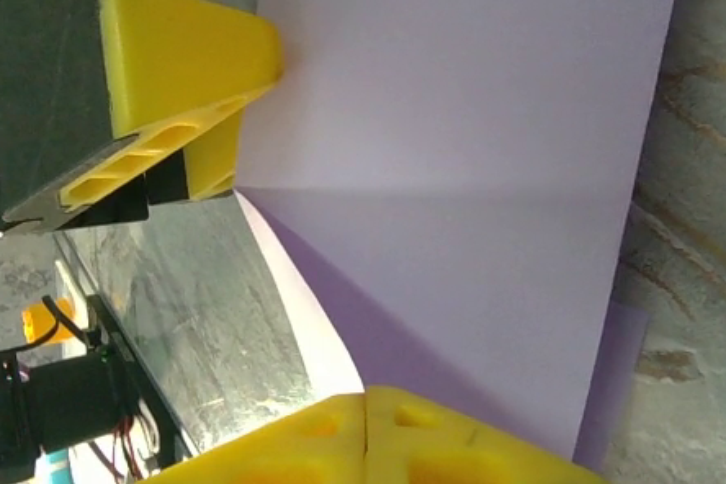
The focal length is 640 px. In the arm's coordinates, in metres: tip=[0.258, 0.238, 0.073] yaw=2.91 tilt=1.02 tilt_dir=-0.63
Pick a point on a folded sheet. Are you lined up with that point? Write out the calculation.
Folded sheet: at (488, 33)
Going straight down, the gripper lands at: (595, 344)
Gap right in the image ~ -0.024 m
Gap up in the image ~ 0.061 m
Image right, in the arm's axes = (cos(yaw), sin(yaw)) = (cos(2.91), sin(2.91)) = (-0.973, 0.230)
Image up, in the arm's axes = (-sin(yaw), cos(yaw)) = (-0.230, -0.973)
Move = gap right * image right + gap up * image up = -0.024 * (-0.973, 0.230) + 0.061 * (-0.230, -0.973) = (0.009, -0.065) m
Target = tip + move = (0.258, 0.238) + (0.009, -0.065) = (0.267, 0.173) m
Length of the move = sqrt(0.009**2 + (-0.065)**2) = 0.066 m
Lined up (within 0.02 m)? 0.066 >= 0.02, so no
